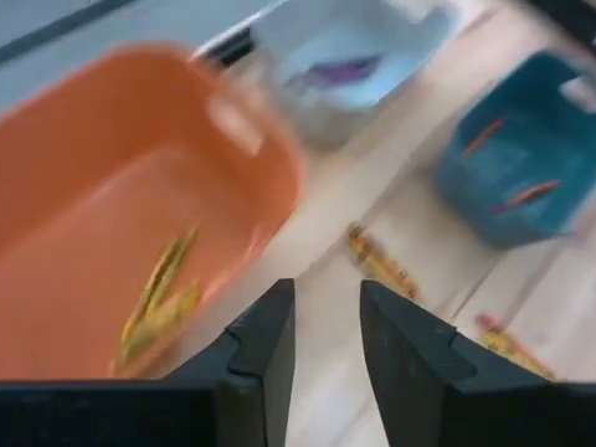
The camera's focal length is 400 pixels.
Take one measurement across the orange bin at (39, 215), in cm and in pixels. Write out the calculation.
Real span ≈ 17.9 cm
Edge pixels: (0, 119), (121, 325)
Span in the image = √((121 - 0)² + (325 - 119)²) = 239 px
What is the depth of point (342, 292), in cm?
37.8
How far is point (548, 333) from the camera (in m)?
0.39
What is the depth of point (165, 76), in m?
0.32
